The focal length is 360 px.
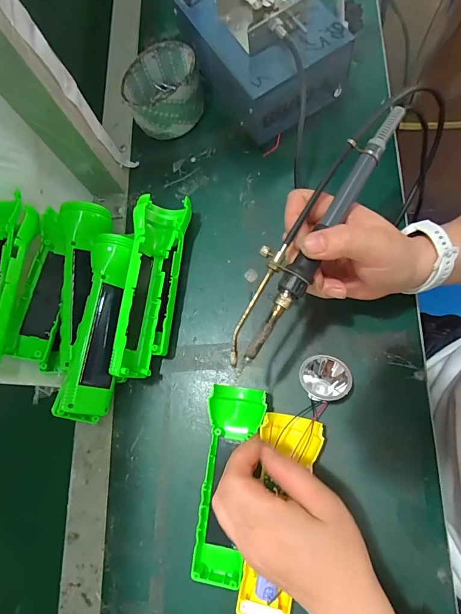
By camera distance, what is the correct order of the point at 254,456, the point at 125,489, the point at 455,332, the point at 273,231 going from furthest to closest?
the point at 455,332
the point at 273,231
the point at 125,489
the point at 254,456

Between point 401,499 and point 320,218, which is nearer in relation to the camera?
point 320,218

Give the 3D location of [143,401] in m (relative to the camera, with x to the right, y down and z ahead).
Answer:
(-0.088, 0.096, 0.355)

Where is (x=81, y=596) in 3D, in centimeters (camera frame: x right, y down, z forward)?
(-13.6, 26.4, 31.1)

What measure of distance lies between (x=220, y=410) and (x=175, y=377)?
0.193 feet

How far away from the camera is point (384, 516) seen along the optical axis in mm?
296

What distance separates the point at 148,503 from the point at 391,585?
21.7cm

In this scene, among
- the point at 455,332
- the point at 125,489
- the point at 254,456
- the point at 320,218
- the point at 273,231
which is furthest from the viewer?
the point at 455,332

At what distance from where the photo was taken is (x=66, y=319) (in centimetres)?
34.7

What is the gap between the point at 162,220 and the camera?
36.8 cm

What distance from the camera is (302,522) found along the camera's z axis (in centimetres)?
20.9

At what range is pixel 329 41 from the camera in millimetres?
354

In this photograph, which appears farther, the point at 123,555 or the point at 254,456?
the point at 123,555

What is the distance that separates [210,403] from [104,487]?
13.4cm

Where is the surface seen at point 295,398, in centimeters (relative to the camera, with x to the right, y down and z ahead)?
(6.1, 8.7, 33.3)

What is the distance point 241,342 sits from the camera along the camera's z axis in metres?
0.355

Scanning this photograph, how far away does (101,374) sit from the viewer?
0.320 metres

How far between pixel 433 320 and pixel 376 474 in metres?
0.265

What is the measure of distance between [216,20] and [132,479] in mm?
467

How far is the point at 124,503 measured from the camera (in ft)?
1.082

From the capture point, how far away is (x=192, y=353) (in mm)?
363

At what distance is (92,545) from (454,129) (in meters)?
0.781

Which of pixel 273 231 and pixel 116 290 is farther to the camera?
pixel 273 231
